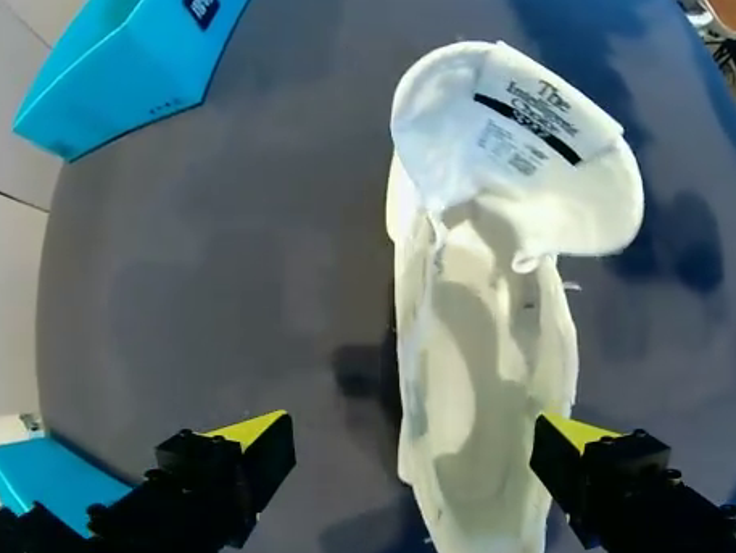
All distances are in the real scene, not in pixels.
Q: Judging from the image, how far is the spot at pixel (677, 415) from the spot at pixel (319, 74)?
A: Around 43.2cm.
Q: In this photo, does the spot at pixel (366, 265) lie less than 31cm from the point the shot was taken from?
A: Yes.
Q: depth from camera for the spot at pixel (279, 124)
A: Around 27.4cm.
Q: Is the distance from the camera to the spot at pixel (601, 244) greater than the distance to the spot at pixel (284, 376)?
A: No.
